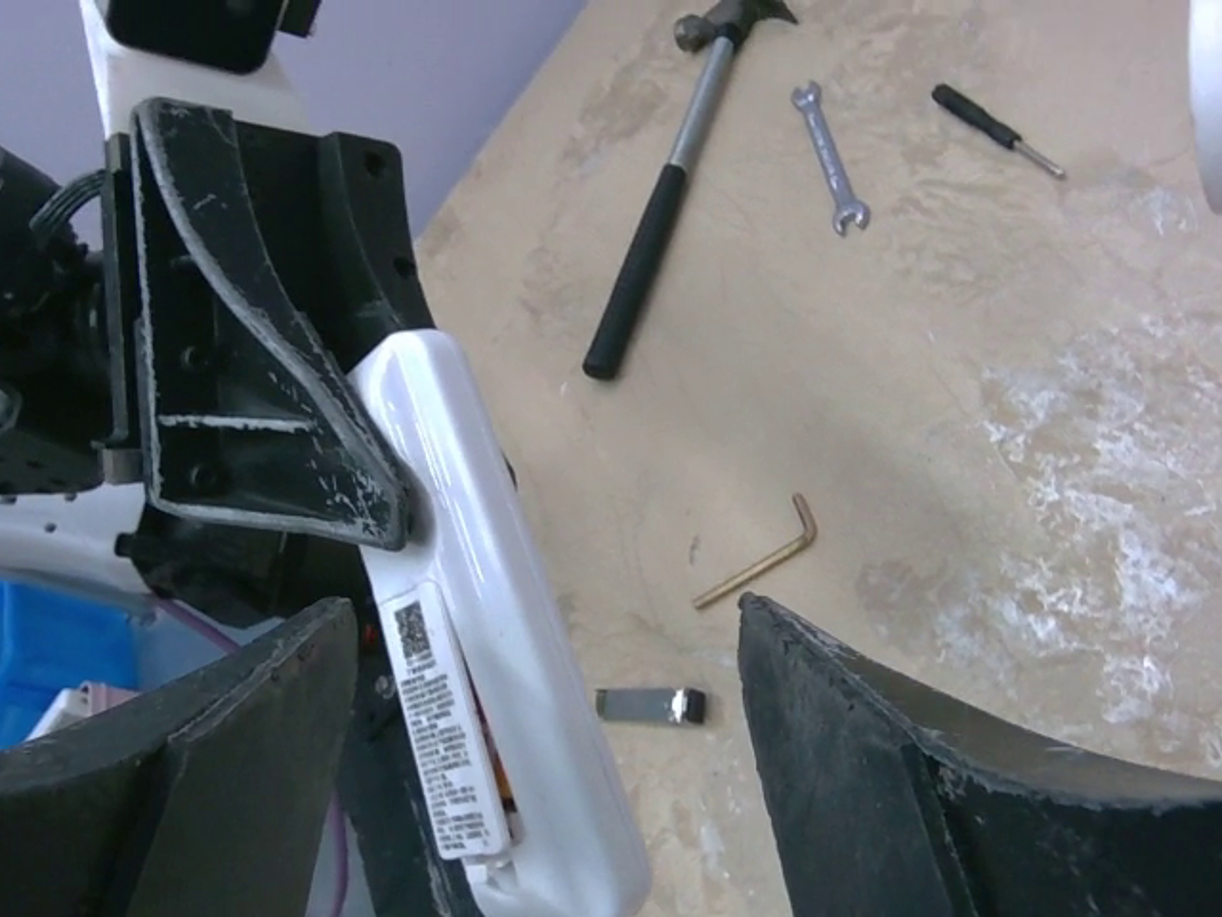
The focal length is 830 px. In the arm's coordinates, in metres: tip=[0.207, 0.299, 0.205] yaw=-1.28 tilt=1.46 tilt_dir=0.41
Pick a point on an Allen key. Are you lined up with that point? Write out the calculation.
Allen key: pixel (799, 543)
Going straight down, the gripper lands at: (950, 791)
Offset right in the image ≈ -0.032 m
Offset up in the image ≈ 0.098 m
Image right, in the arm's axes = (cos(yaw), sin(yaw)) = (cos(-1.28), sin(-1.28)) = (0.287, -0.958)
Image up, in the arm's axes = (-sin(yaw), cos(yaw)) = (0.958, 0.287)
Move = offset right × image right + offset up × image up = -0.032 × (0.287, -0.958) + 0.098 × (0.958, 0.287) = (0.085, 0.059) m
New position = tip + move = (0.207, 0.299) + (0.085, 0.059) = (0.292, 0.358) m
Length of the move = √(0.085² + 0.059²) = 0.103 m
Lined up (within 0.02 m)? 0.103 ≥ 0.02, so no
